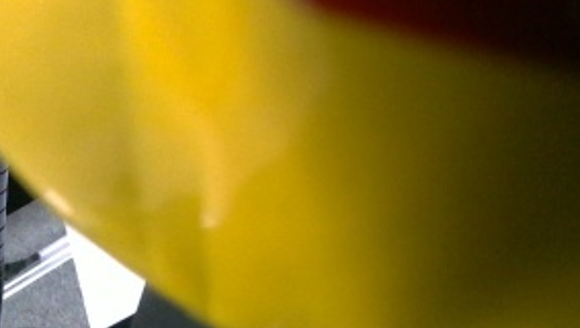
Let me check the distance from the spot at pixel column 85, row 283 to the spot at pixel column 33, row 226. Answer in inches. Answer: I'd say 51.3 inches.
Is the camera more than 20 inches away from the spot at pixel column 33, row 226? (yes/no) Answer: yes
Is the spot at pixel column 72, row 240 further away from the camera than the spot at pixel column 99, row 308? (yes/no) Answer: yes
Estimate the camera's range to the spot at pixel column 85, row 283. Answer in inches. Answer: It's 11.1 inches away.
